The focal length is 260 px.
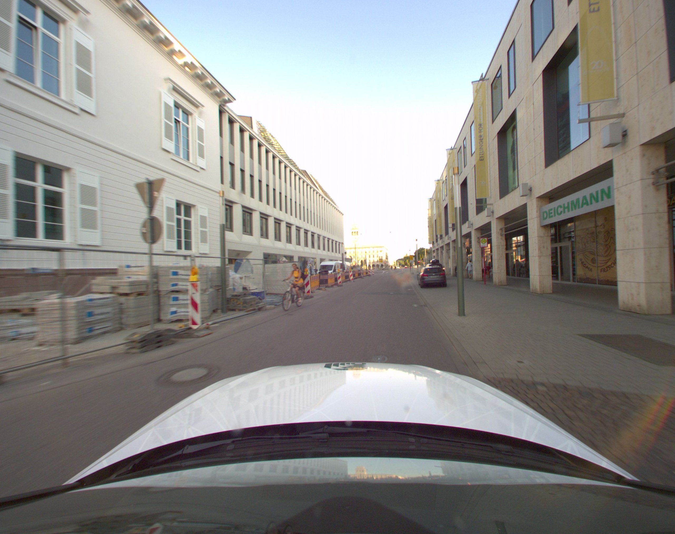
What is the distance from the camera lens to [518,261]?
2046cm

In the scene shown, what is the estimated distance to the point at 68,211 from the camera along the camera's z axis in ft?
30.8

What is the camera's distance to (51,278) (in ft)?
28.5

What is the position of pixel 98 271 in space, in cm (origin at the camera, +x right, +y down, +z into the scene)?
(-924, 17, 1002)

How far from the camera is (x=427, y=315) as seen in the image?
318 inches

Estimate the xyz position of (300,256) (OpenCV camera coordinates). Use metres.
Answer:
(-4.52, -1.21, 30.85)

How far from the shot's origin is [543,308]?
7.80 m

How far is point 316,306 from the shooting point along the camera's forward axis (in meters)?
9.93

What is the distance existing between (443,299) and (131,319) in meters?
11.2

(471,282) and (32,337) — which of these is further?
(471,282)

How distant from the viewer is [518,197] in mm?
13007

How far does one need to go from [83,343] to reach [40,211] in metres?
6.20

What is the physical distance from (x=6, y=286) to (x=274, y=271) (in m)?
9.70

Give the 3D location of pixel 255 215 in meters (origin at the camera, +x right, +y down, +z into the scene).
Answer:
(-6.98, -4.35, 21.84)

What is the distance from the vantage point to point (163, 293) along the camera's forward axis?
7.72 meters

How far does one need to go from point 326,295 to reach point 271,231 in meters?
12.0

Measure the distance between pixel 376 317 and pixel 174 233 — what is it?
11.5m

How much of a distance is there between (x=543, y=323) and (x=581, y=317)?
130cm

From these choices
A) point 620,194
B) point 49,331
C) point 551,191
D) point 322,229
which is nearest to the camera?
point 49,331

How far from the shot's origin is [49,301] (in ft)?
20.6

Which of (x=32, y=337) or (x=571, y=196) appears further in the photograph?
(x=571, y=196)

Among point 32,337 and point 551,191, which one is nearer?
point 32,337

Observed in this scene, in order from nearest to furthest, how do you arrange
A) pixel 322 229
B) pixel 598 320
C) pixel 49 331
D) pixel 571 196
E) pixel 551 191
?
pixel 49 331 < pixel 598 320 < pixel 571 196 < pixel 551 191 < pixel 322 229
